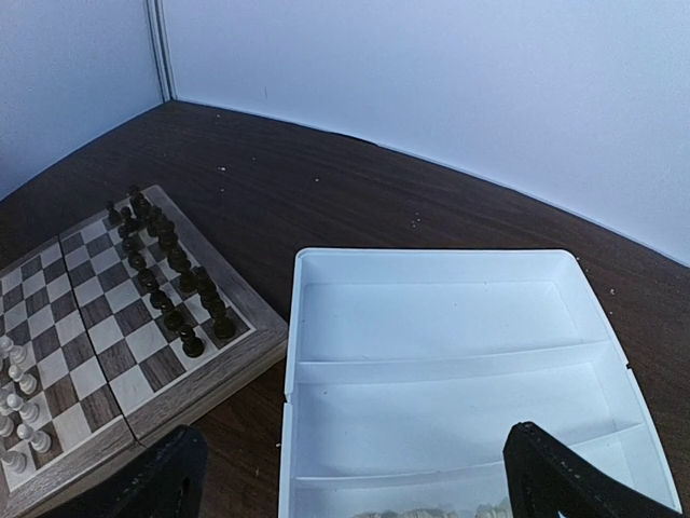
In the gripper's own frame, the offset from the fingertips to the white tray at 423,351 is 57 millimeters right, 98 millimeters down and 169 millimeters forward.
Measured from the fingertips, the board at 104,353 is 247 millimeters away.
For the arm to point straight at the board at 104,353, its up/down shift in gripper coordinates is 79 millimeters down.
